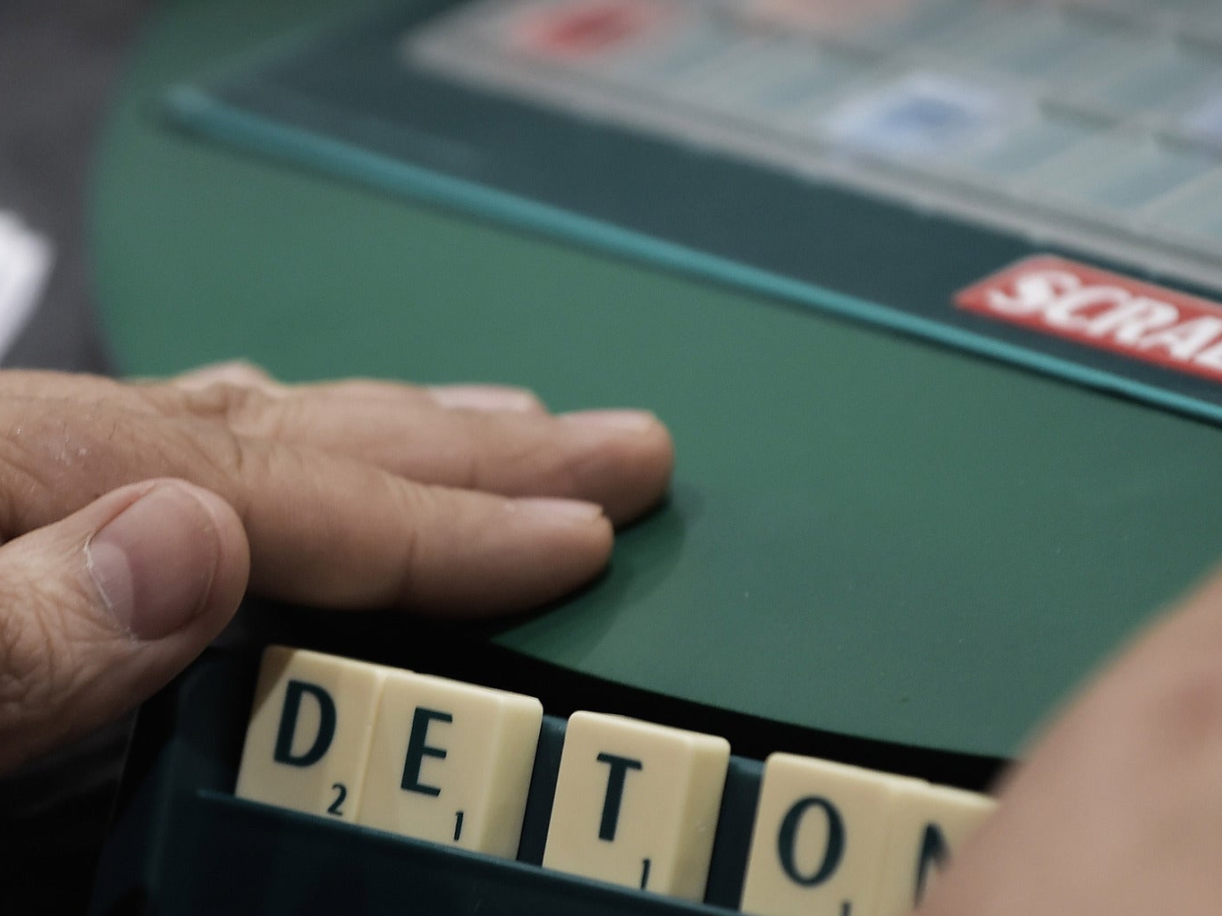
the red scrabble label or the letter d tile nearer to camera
The letter d tile.
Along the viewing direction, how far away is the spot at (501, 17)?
49.9 cm.
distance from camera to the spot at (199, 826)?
33.7 cm.
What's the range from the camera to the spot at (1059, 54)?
46.2 cm.
